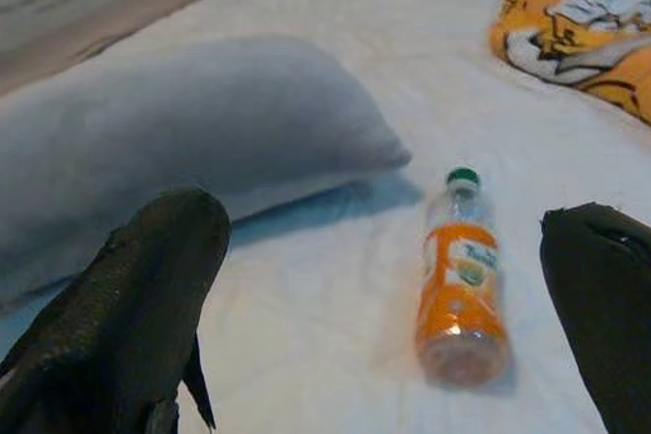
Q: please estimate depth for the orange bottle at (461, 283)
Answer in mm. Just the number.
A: 329
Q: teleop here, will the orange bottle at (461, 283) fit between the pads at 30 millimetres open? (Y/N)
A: N
